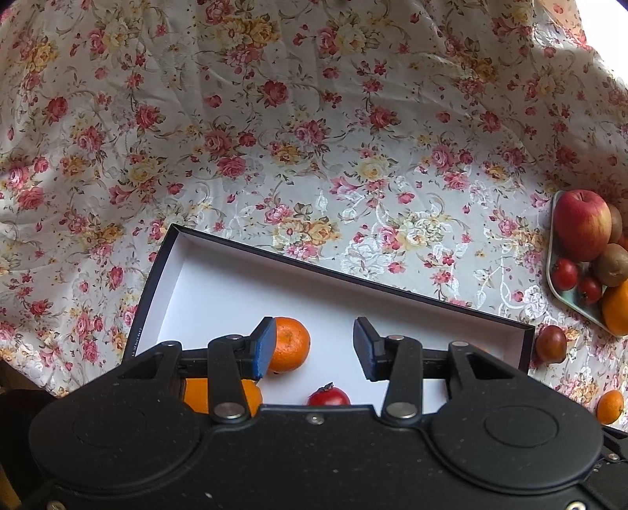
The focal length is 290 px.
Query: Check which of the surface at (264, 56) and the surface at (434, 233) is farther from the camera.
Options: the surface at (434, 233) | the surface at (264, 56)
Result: the surface at (434, 233)
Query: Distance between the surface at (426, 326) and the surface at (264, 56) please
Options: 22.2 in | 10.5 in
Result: 10.5 in
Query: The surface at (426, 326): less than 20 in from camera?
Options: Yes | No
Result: Yes
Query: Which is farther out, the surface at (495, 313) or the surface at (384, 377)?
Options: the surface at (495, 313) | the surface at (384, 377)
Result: the surface at (495, 313)
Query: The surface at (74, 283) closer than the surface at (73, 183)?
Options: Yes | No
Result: No
